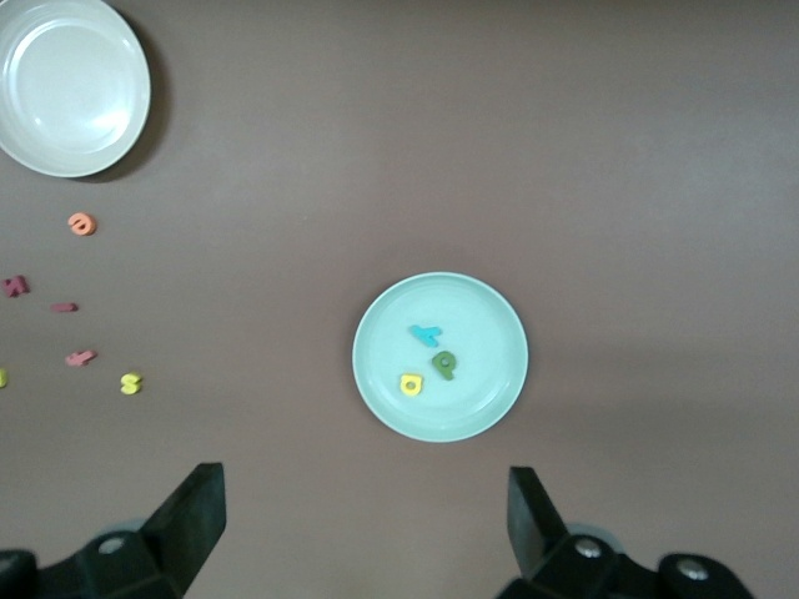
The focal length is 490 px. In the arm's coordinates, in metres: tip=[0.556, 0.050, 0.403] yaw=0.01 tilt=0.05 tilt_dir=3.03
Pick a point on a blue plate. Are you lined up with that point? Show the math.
Blue plate: pixel (433, 317)
Spot straight below the gripper: (408, 314)
Error right in the image ≈ 0.029 m
Error up in the image ≈ -0.003 m
Image right, in the arm's axes = (cos(yaw), sin(yaw)) = (cos(0.01), sin(0.01)) = (1.000, 0.010)
Image up, in the arm's axes = (-sin(yaw), cos(yaw)) = (-0.010, 1.000)
Move = error right × image right + error up × image up = 0.029 × (1.000, 0.010) + (-0.003) × (-0.010, 1.000) = (0.029, -0.003) m
Goal = tip + move = (0.556, 0.050) + (0.029, -0.003) = (0.585, 0.047) m
Distance to move = √(0.029² + (-0.003)²) = 0.029 m
Lined up (within 0.02 m)? 0.029 ≥ 0.02, so no
